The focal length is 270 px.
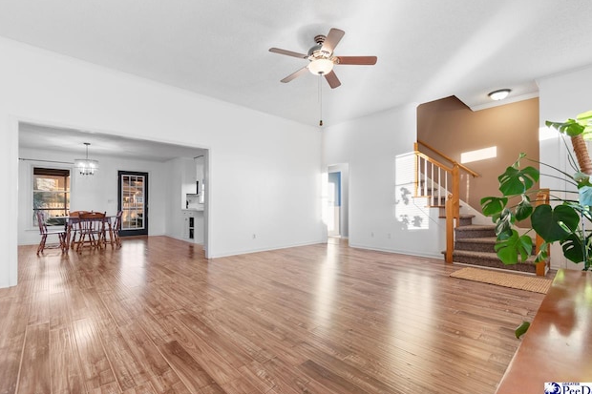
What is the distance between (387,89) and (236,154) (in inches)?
127

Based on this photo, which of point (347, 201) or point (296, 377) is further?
point (347, 201)

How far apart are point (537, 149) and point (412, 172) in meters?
2.26

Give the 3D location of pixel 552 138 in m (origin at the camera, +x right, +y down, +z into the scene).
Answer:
(4.08, -0.93, 4.26)

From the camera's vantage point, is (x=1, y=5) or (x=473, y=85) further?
(x=473, y=85)

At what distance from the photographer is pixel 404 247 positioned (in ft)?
18.6

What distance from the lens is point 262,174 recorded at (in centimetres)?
627

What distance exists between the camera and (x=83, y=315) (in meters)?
2.64

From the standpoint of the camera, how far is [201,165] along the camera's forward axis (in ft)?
25.9

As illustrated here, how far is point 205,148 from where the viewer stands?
5.34 meters

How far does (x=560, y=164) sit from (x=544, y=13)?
2.41 meters

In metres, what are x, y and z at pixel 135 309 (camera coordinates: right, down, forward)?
(-1.65, 1.16, 2.78)

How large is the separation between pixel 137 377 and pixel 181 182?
7774 millimetres

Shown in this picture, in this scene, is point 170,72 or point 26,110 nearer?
point 26,110

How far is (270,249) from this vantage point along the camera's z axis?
6.30 m

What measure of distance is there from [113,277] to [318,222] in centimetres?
478

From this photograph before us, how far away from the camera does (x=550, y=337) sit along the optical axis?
0.72m

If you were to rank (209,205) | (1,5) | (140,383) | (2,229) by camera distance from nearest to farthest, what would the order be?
(140,383)
(1,5)
(2,229)
(209,205)

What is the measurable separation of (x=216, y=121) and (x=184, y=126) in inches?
26.1

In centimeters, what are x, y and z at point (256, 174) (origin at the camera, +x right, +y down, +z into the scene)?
(-90, -52, 616)

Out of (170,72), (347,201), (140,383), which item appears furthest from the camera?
(347,201)

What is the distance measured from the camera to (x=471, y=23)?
3.06 meters

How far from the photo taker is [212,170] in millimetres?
5429
